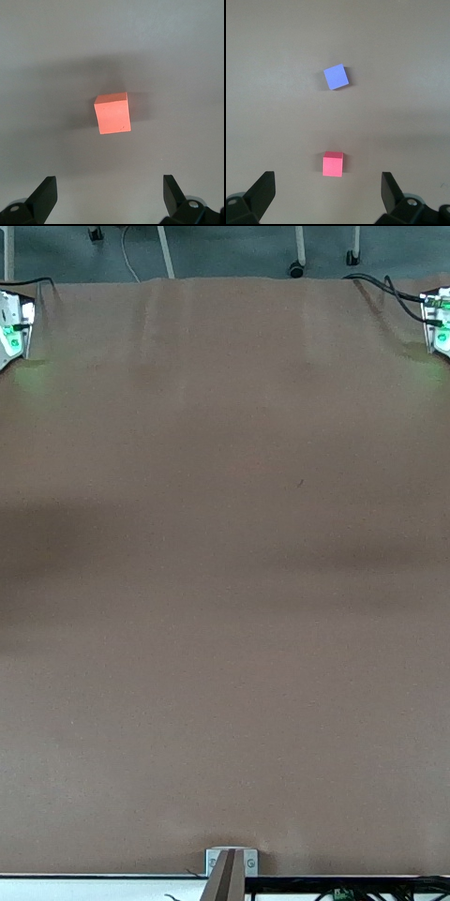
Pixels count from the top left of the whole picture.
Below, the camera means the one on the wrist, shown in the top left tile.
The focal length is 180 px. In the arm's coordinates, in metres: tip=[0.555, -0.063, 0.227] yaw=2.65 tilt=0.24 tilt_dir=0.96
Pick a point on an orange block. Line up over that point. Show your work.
Orange block: at (112, 113)
Going straight down, the gripper lands at: (117, 112)
Gap right in the picture ≈ -0.010 m
Gap up in the picture ≈ -0.003 m
Picture right, in the arm's axes = (cos(yaw), sin(yaw)) = (cos(2.65), sin(2.65)) = (-0.882, 0.472)
Picture up, in the arm's axes = (-sin(yaw), cos(yaw)) = (-0.472, -0.882)
Move = gap right * picture right + gap up * picture up = -0.010 * (-0.882, 0.472) + (-0.003) * (-0.472, -0.882) = (0.010, -0.002) m
Target = tip + move = (0.555, -0.063) + (0.010, -0.002) = (0.565, -0.065) m
Length of the move = sqrt(0.010^2 + (-0.002)^2) = 0.010 m
Lined up before the move (within 0.02 m)? 0.010 < 0.02, so yes
